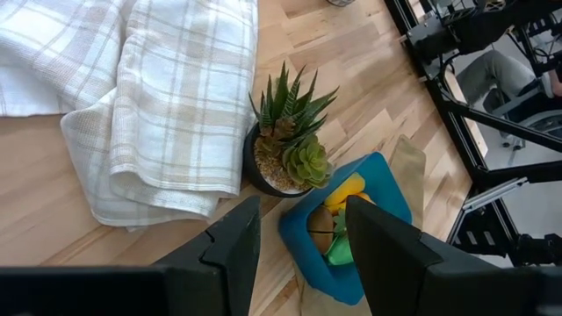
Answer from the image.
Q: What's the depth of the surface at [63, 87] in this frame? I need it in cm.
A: 24.3 centimetres
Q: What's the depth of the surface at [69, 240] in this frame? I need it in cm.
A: 24.5 centimetres
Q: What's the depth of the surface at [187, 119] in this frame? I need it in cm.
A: 30.8 centimetres
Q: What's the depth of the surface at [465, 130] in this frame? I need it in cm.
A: 72.4 centimetres
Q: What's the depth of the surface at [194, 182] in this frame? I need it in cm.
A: 29.1 centimetres
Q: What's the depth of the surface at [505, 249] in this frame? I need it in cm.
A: 76.8 centimetres
